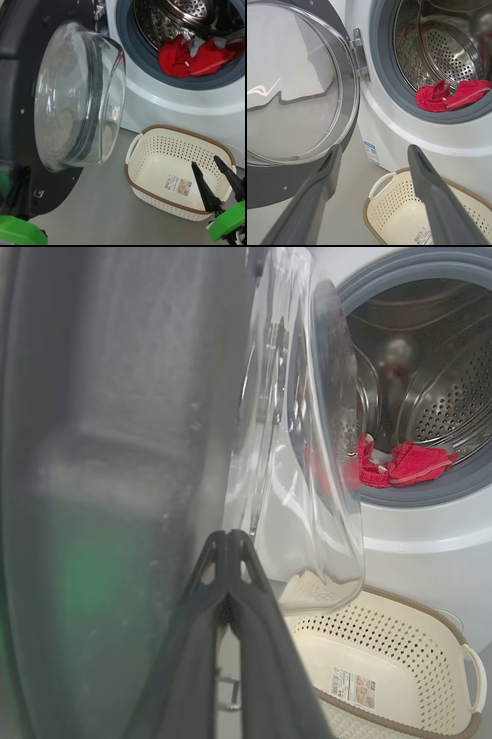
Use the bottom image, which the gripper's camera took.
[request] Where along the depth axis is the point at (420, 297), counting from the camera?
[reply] About 59.2cm.
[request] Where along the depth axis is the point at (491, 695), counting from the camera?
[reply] About 60.5cm.
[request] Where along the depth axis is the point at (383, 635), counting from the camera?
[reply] About 63.4cm.
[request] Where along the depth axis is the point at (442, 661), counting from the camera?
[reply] About 56.2cm.
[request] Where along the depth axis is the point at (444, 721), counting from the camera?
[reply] About 50.2cm.
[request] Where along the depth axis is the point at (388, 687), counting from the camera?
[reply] About 59.2cm.
